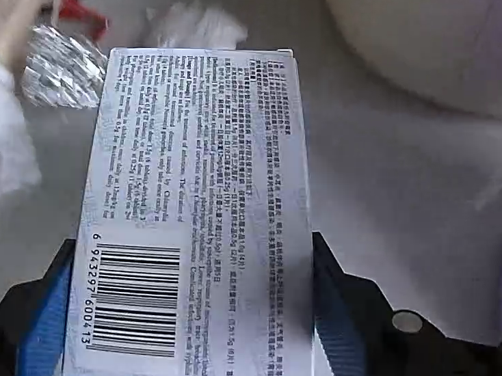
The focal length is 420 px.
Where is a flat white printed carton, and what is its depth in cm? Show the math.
Position in the image: (197, 212)
Edges: (79, 220), (310, 224)
Span in pixels = √((310 - 79)² + (224 - 220)²) = 231 px
Actual span ≈ 6.3 cm
Depth = focal length · actual span / span in pixels = 420 · 6.3 / 231 = 11.5 cm
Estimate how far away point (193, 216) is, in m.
0.11
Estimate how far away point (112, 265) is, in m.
0.11
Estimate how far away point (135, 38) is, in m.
0.24
